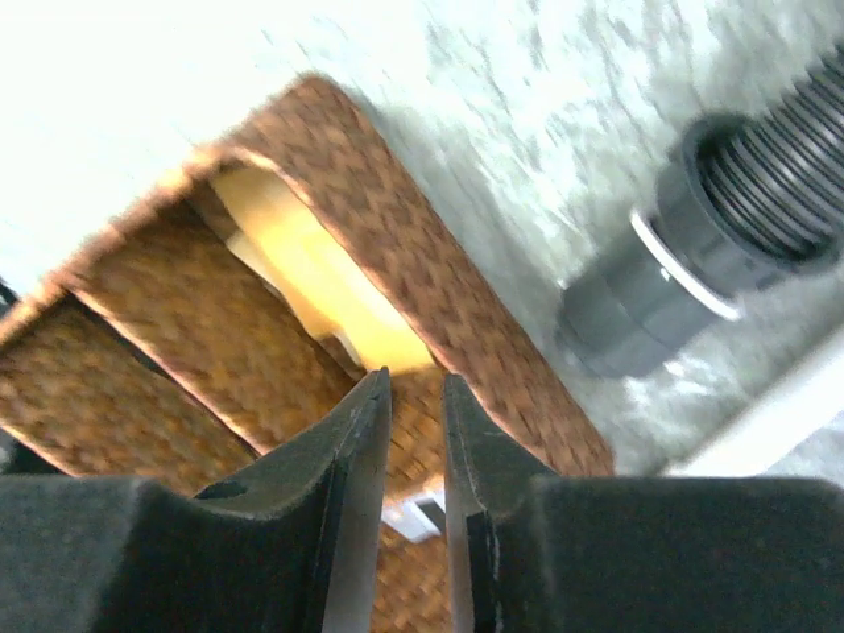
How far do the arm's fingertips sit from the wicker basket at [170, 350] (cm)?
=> ~11.8 cm.
